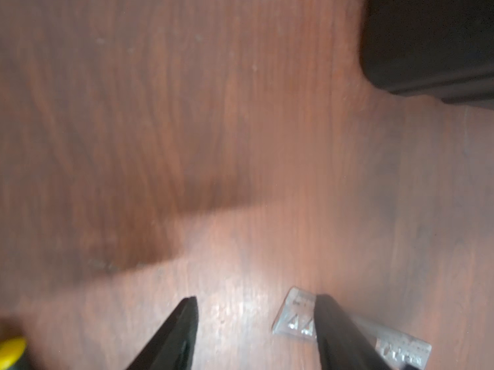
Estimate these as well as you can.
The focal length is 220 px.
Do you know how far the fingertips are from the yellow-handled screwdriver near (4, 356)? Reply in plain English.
Straight-line range from the fingertips to the yellow-handled screwdriver near (4, 356): 10.1 cm.

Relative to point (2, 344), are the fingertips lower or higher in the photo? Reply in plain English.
The fingertips are higher in the photo.

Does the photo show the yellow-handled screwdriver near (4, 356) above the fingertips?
No.

